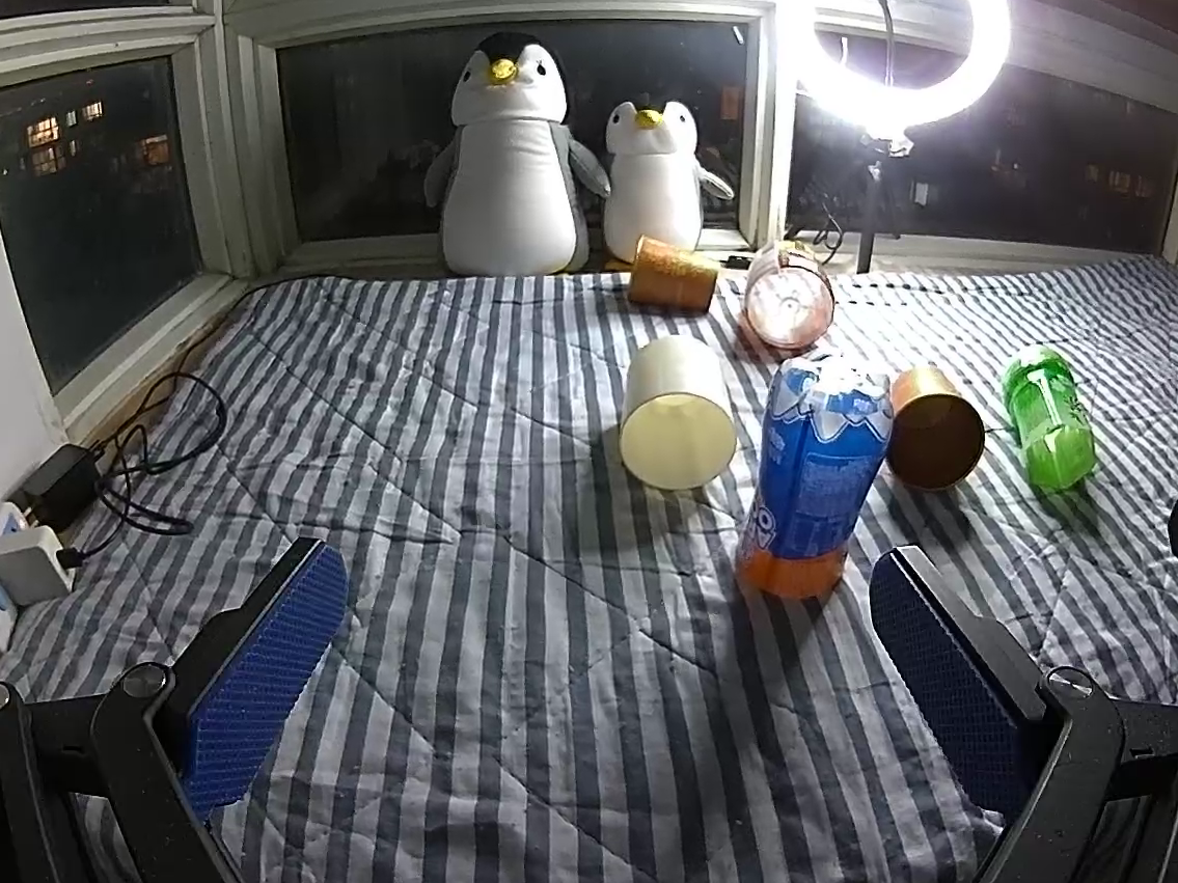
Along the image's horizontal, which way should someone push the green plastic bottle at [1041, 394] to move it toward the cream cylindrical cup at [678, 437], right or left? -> Left
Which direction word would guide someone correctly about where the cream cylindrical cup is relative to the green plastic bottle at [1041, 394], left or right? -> Left
